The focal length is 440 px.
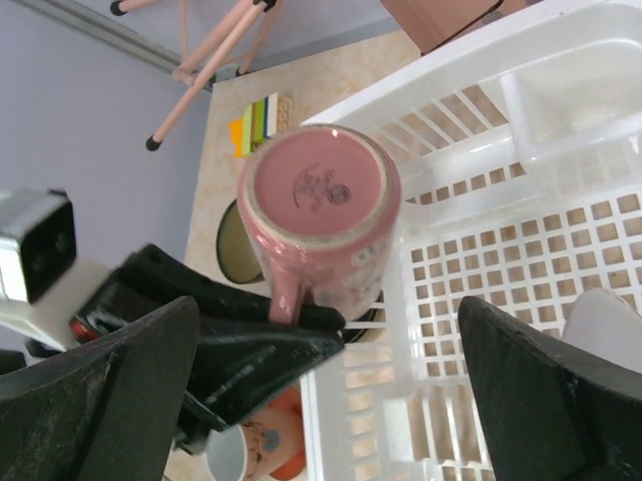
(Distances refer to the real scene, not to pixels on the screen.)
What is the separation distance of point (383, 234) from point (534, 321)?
23.9 centimetres

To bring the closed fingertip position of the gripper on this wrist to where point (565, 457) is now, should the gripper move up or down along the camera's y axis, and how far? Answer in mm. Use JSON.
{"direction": "down", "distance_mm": 19}

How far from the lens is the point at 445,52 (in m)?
0.327

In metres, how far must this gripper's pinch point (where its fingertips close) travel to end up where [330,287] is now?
0.083

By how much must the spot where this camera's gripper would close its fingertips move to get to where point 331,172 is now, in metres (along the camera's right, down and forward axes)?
(0.003, -0.056, 0.076)

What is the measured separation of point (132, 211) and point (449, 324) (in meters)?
0.601

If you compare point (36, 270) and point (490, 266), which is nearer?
point (36, 270)

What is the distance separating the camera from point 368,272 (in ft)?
0.767

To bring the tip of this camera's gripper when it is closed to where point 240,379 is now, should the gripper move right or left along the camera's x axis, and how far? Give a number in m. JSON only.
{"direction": "left", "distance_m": 0.046}

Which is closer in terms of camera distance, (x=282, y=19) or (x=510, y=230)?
(x=510, y=230)

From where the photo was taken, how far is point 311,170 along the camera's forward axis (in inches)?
8.88

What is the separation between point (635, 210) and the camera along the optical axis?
340 millimetres

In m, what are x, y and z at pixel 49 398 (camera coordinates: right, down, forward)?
(-0.044, 0.026, 0.072)

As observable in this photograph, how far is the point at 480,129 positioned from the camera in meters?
0.417

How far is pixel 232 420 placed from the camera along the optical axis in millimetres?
240

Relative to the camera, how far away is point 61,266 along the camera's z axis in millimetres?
220

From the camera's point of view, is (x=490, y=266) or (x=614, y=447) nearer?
(x=614, y=447)

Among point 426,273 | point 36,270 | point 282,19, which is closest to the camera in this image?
point 36,270

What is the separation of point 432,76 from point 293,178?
184 millimetres

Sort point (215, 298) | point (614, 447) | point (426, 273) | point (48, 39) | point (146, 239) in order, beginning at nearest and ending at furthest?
point (614, 447) → point (215, 298) → point (426, 273) → point (48, 39) → point (146, 239)

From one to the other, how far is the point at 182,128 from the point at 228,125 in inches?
5.21

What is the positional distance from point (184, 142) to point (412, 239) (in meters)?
0.554

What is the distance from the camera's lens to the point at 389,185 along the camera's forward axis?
8.59 inches

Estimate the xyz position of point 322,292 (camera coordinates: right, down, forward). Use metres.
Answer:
(0.001, 0.028, 0.235)

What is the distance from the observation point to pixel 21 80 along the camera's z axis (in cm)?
65.4

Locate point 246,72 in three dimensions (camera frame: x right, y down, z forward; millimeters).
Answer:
(-128, -290, 755)

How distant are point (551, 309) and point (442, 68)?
226 mm
